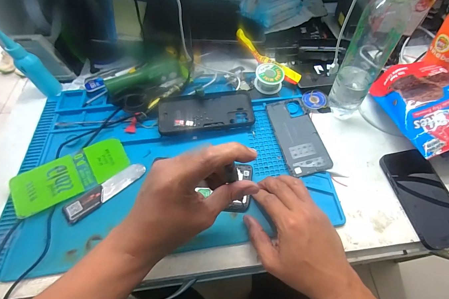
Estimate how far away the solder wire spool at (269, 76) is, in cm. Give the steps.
Endpoints: (269, 62), (269, 94)
Actual size: about 6.2 cm
Size in pixels = 94 - 62 = 32 px
Focal length: about 240 px
Depth = focal length * actual size / size in pixels = 240 * 6.2 / 32 = 46.5 cm
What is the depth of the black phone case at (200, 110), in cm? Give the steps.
Endpoints: (157, 118), (252, 107)
Actual size: about 17.0 cm
Size in pixels = sqrt((252 - 157)^2 + (118 - 107)^2) = 96 px
Depth = focal length * actual size / size in pixels = 240 * 17.0 / 96 = 42.5 cm
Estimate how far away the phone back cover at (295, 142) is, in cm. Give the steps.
Endpoints: (284, 100), (313, 173)
Actual size: about 13.6 cm
Size in pixels = sqrt((313 - 284)^2 + (173 - 100)^2) = 79 px
Depth = focal length * actual size / size in pixels = 240 * 13.6 / 79 = 41.3 cm
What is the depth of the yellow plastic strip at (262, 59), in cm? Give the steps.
Endpoints: (236, 33), (298, 82)
Actual size: about 15.9 cm
Size in pixels = sqrt((298 - 236)^2 + (82 - 33)^2) = 79 px
Depth = focal length * actual size / size in pixels = 240 * 15.9 / 79 = 48.3 cm
